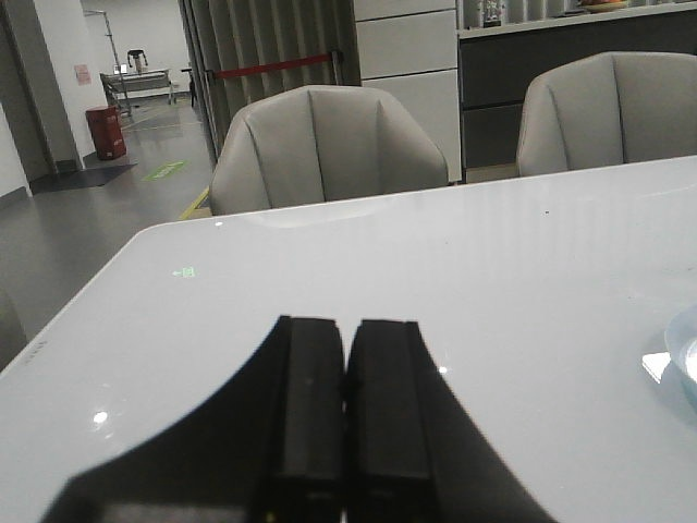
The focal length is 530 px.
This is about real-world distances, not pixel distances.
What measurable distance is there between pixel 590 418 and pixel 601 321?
136 mm

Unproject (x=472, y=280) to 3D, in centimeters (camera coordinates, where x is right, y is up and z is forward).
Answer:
(13.5, -4.7, 58.7)

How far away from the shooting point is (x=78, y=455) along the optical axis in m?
0.396

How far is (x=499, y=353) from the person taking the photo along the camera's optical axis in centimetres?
44.9

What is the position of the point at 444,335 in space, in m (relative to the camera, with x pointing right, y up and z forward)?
(0.087, -0.089, 0.485)

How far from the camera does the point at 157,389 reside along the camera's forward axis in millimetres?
463

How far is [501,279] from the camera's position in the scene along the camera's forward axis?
578mm

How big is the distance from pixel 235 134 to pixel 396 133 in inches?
13.25

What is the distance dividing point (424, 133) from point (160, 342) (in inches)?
29.12

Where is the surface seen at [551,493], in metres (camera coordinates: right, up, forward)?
(0.117, -0.148, 0.312)

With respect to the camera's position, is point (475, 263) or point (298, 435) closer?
point (298, 435)

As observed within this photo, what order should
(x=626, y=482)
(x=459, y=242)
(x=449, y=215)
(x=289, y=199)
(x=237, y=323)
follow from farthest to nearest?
1. (x=289, y=199)
2. (x=449, y=215)
3. (x=459, y=242)
4. (x=237, y=323)
5. (x=626, y=482)

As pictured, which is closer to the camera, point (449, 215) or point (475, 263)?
point (475, 263)

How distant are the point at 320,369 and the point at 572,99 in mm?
1098

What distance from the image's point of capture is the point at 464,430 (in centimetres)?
8.1

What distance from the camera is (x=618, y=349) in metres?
0.436

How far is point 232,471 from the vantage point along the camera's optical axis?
0.067 m

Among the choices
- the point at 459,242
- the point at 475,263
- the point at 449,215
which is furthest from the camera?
the point at 449,215

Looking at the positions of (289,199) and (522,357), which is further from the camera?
(289,199)

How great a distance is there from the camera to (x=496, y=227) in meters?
0.731

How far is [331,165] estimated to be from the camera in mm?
1169

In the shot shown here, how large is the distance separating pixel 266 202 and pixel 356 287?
1.830ft

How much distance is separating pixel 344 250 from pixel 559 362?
34.9cm
